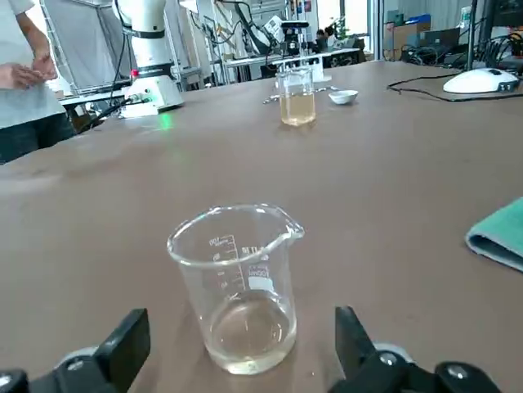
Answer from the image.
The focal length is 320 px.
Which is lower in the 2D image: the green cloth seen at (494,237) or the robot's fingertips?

the robot's fingertips

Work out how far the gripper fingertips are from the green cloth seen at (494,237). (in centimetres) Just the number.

17.7

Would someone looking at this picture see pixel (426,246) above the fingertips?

yes

